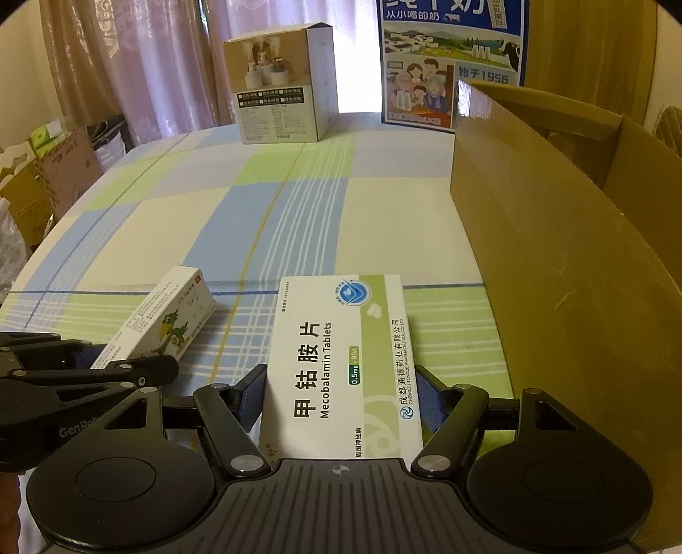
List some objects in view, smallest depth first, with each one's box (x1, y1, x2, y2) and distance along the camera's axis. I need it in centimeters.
1. brown white product box: [224, 23, 338, 144]; 36.7 cm
2. white plastic bag: [95, 132, 126, 172]; 103.5 cm

